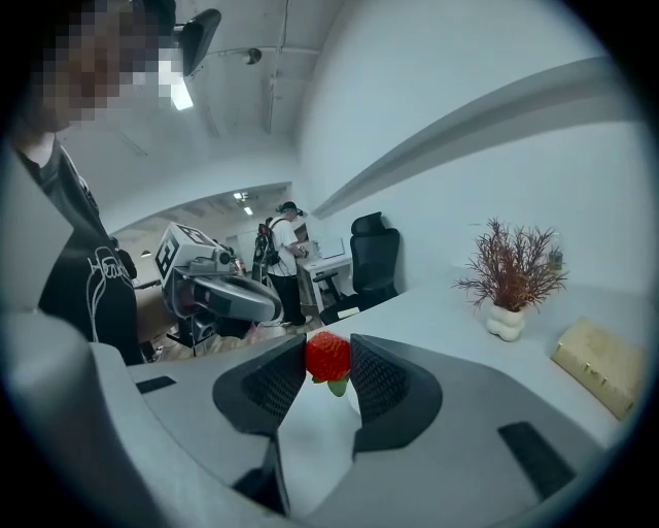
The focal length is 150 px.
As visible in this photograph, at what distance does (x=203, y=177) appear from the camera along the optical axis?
1.942 meters

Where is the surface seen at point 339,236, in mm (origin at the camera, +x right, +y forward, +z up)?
(127, 2079, 327)

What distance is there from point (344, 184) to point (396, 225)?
0.636 m

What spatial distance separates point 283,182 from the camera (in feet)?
8.014

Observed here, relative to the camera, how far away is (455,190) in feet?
2.089

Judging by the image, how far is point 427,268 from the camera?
924 millimetres

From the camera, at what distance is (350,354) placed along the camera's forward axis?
0.097 metres

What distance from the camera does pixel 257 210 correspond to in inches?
161.38

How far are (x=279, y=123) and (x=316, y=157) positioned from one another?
1.190m

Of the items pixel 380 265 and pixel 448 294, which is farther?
pixel 380 265

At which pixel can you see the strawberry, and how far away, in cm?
[327, 358], 9.5 cm

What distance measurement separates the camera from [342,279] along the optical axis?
7.072ft

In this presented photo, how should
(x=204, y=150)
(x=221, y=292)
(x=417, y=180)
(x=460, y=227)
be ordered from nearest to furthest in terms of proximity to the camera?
(x=221, y=292) < (x=460, y=227) < (x=417, y=180) < (x=204, y=150)

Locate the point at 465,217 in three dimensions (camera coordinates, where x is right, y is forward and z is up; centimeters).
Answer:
(69.0, 62.6, 22.2)

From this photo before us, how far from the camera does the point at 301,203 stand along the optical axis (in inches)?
102.13

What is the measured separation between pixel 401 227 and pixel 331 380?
1.148 metres

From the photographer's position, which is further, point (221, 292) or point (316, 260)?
point (316, 260)

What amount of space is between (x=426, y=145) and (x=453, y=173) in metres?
0.236
